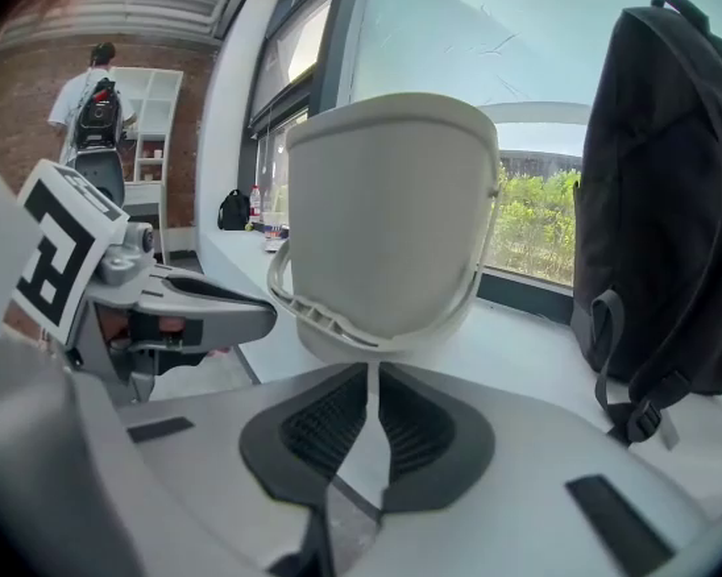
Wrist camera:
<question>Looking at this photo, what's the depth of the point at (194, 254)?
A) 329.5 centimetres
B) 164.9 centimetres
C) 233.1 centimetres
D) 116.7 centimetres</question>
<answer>B) 164.9 centimetres</answer>
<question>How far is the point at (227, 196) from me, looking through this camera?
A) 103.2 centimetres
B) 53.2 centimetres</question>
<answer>A) 103.2 centimetres</answer>
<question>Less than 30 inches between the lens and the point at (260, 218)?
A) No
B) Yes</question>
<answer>A) No</answer>
